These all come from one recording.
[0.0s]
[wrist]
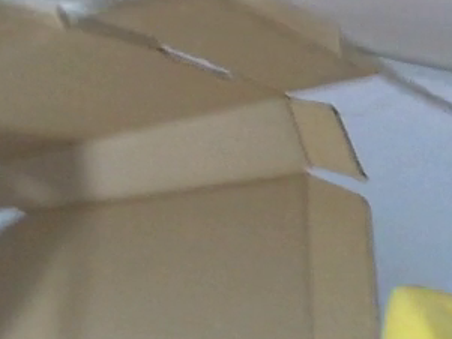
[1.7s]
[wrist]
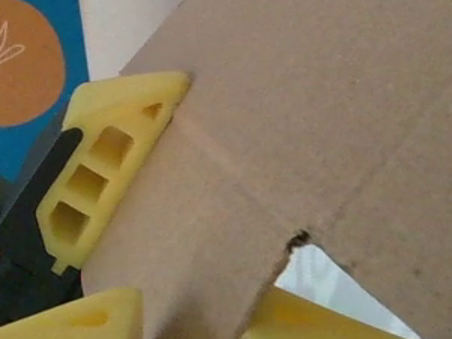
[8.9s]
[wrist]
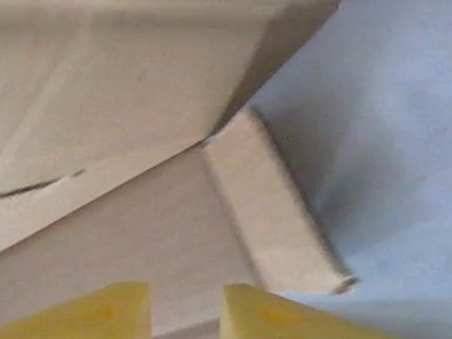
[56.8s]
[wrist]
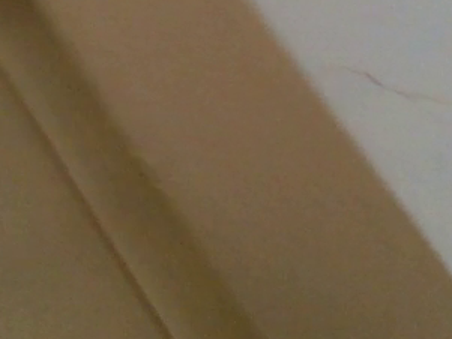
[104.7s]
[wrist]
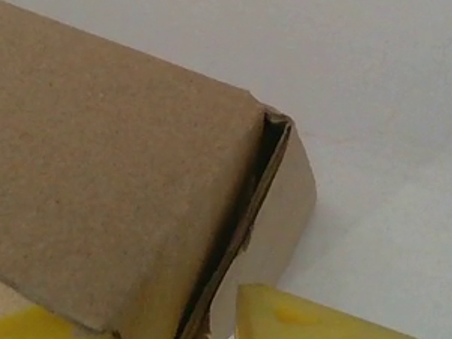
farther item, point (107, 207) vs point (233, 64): Point (233, 64)
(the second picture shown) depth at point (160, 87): 16.2 centimetres
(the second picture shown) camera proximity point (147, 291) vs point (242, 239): Point (242, 239)
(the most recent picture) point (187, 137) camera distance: 9.5 centimetres
